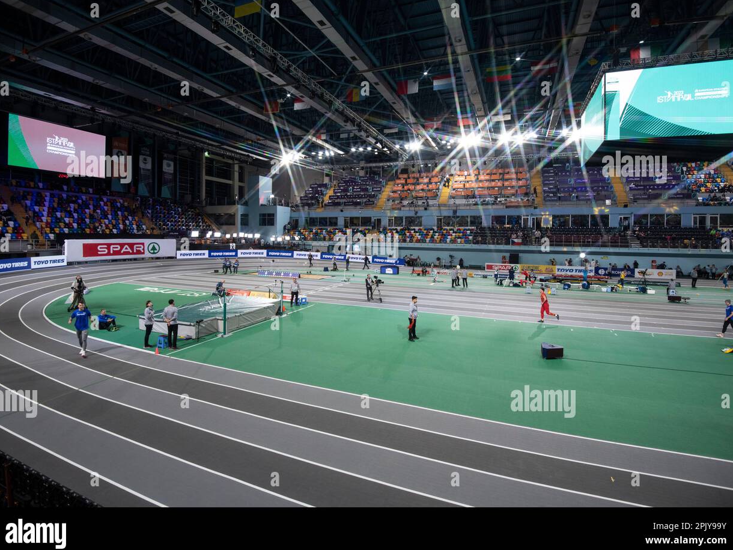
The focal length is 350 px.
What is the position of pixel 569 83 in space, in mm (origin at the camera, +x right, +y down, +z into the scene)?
(12794, -12018, 22100)

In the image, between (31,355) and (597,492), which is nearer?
(597,492)

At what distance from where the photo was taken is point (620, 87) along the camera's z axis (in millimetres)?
12490

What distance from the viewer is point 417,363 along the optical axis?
1011cm

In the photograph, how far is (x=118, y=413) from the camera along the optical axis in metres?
7.12

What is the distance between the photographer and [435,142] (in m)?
42.2

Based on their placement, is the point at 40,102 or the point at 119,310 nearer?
the point at 119,310

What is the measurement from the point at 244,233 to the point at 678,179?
58515 mm

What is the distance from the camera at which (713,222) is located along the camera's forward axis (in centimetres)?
3767

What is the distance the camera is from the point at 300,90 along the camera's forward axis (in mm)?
25858

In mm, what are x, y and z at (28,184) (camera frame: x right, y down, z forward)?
(-36442, -9773, 37798)

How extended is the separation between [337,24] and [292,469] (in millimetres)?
19748

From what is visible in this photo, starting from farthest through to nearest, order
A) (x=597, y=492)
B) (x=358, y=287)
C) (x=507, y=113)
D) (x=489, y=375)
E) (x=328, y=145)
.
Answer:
(x=328, y=145) → (x=507, y=113) → (x=358, y=287) → (x=489, y=375) → (x=597, y=492)

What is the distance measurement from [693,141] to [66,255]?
44.5 meters

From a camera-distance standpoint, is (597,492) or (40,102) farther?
(40,102)

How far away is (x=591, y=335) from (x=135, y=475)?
1439cm

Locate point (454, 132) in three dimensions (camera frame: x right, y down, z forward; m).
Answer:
(9.62, -15.56, 38.39)

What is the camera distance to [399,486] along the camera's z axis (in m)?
5.06

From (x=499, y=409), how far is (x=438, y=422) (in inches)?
59.1

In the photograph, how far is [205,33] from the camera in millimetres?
18806

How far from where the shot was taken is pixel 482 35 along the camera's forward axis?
19.6 m

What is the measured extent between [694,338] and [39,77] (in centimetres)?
4308

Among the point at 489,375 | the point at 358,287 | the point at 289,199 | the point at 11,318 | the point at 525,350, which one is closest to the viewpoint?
the point at 489,375
